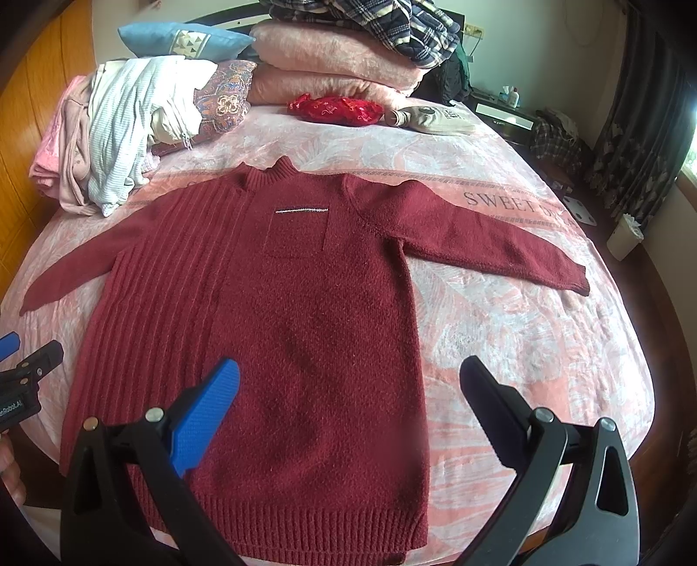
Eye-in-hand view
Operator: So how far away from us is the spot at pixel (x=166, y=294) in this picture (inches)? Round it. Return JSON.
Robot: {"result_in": 12}
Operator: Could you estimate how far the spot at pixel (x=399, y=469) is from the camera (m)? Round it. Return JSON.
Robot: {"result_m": 0.21}
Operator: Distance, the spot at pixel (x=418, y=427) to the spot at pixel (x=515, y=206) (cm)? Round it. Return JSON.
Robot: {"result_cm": 50}
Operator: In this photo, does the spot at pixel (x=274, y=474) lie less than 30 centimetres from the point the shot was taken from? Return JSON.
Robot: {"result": true}
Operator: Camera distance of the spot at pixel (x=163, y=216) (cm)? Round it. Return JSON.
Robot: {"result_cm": 40}
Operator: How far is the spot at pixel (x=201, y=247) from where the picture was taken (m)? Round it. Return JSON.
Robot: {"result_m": 0.36}
